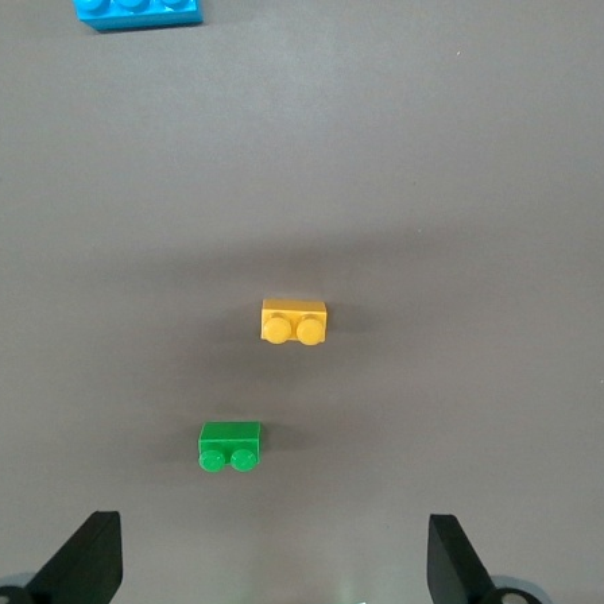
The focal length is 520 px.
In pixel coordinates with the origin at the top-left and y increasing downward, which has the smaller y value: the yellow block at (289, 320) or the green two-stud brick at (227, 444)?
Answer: The yellow block
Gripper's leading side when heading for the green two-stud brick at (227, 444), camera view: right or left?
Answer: Left
